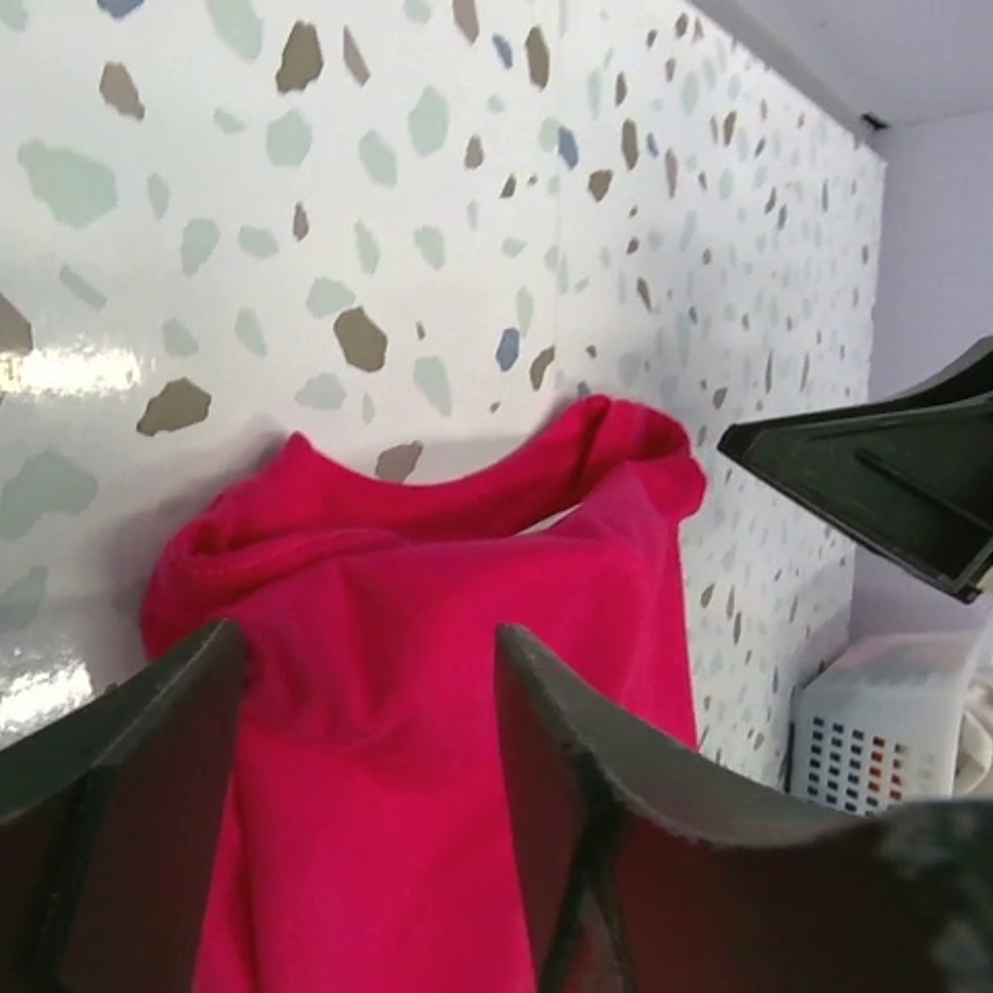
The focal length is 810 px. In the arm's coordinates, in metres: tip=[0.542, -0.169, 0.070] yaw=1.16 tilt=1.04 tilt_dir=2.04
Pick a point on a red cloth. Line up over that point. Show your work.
Red cloth: pixel (363, 874)
Where the gripper would land: (261, 608)
Error right in the picture ≈ 0.035 m
Error up in the picture ≈ -0.078 m
Picture right, in the arm's axes = (cos(yaw), sin(yaw)) = (cos(1.16), sin(1.16)) = (0.399, 0.917)
Picture up, in the arm's axes = (-sin(yaw), cos(yaw)) = (-0.917, 0.399)
Move = error right × picture right + error up × picture up = 0.035 × (0.399, 0.917) + (-0.078) × (-0.917, 0.399) = (0.085, 0.001) m
Target = tip + move = (0.542, -0.169) + (0.085, 0.001) = (0.627, -0.168) m
Distance to move = √(0.085² + 0.001²) = 0.085 m
Already lined up (within 0.02 m)? 0.085 ≥ 0.02, so no
